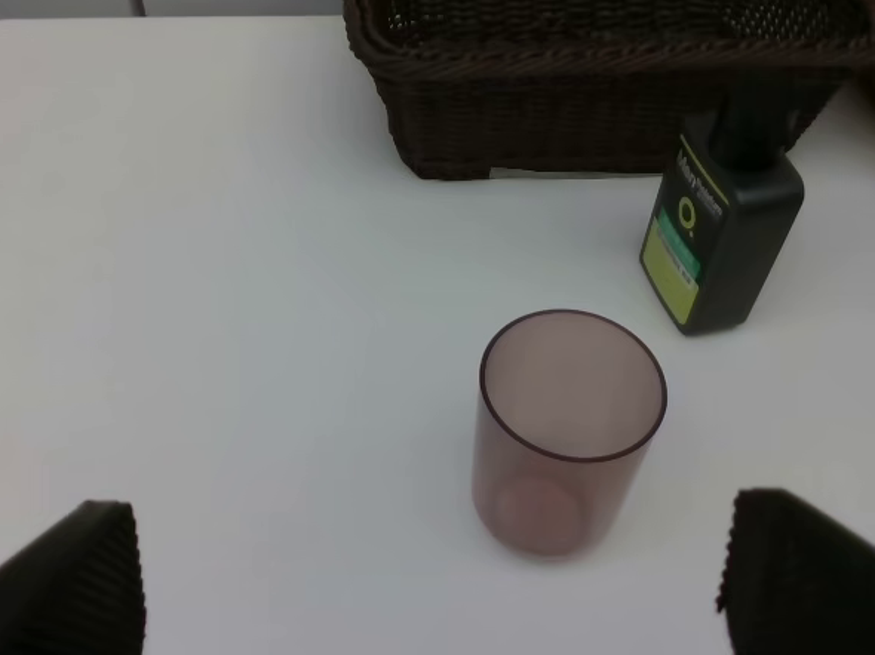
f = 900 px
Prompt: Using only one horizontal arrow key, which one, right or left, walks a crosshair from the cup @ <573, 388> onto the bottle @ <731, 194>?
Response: Right.

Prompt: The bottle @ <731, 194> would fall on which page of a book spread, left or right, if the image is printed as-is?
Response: Right.

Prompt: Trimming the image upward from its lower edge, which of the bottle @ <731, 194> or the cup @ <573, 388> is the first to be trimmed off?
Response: The cup.

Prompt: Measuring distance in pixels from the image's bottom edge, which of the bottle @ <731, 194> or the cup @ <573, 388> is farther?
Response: The bottle.

